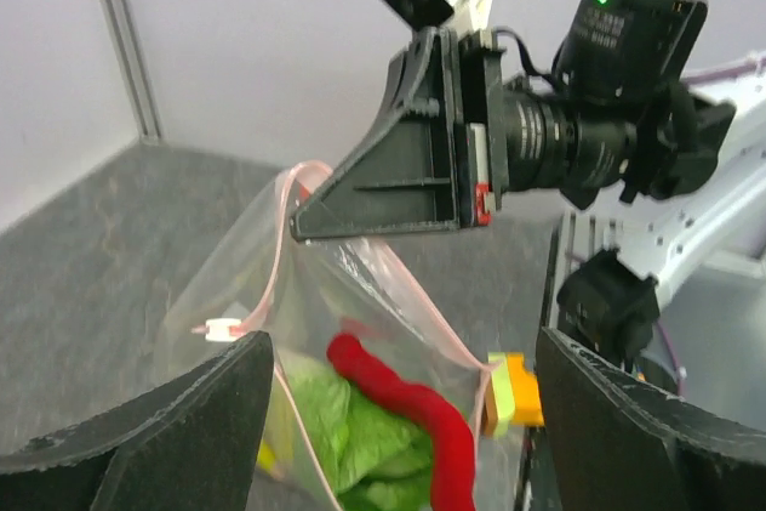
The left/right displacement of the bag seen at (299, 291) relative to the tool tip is 6 cm left.
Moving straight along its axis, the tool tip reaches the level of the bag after 9 cm.
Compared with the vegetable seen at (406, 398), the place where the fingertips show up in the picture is higher.
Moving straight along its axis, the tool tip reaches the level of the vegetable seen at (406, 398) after 4 cm.
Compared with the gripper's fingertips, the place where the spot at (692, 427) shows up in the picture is lower.
